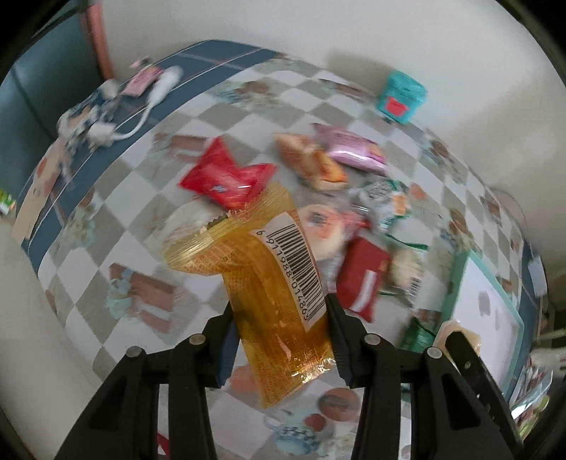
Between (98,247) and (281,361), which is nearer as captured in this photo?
(281,361)

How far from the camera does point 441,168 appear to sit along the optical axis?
0.32m

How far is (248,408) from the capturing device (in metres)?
0.17

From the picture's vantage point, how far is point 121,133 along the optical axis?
255mm

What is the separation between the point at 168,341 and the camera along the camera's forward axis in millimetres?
179

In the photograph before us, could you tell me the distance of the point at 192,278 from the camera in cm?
20.4

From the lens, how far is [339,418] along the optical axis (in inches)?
6.73

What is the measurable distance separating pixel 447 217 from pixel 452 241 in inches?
1.62

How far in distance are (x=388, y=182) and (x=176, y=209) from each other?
251 millimetres

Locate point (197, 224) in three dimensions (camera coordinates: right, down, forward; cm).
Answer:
(-8.4, -1.9, 20.3)

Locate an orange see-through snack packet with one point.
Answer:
[272, 287]

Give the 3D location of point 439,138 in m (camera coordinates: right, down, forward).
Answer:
(0.359, -0.239, 0.354)

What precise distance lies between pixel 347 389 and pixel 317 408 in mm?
38

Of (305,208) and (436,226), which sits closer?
(305,208)

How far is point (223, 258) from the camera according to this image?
0.273 feet

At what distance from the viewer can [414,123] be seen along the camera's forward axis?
355 mm

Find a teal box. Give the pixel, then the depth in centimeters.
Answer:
[401,95], 28.3 centimeters

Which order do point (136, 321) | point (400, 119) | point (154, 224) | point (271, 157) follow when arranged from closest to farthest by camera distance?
point (136, 321) → point (154, 224) → point (271, 157) → point (400, 119)

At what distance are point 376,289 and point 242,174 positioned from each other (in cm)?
17.7
